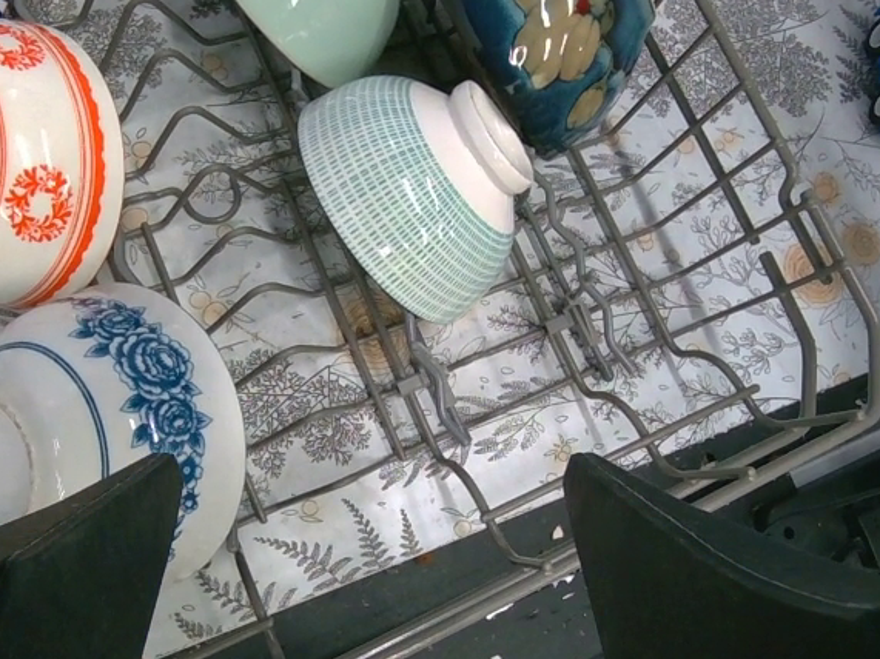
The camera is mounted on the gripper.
Is the dark blue flowered bowl at (557,46) outside the sphere of radius 40 cm centered on the gripper fingertips?
A. Yes B. No
B.
For the dark blue flowered bowl at (557,46) to reach the blue-and-white bowl at (97,388), which vertical direction in the image does it need to move?
A. up B. down
B.
left or right: which way does the blue-and-white bowl at (97,388) go to reach the dark blue flowered bowl at (557,46)?
A. left B. right
B.
